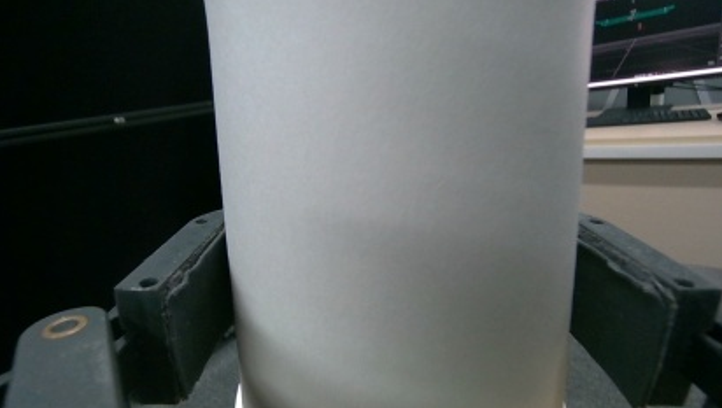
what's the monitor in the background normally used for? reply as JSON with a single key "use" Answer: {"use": "displaying a computer's output"}
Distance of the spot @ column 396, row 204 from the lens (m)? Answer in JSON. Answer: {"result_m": 0.058}
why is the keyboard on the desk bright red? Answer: The keyboard on the desk is dark, not bright red.
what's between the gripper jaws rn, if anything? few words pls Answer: a plain pale grey, cylinder-like object
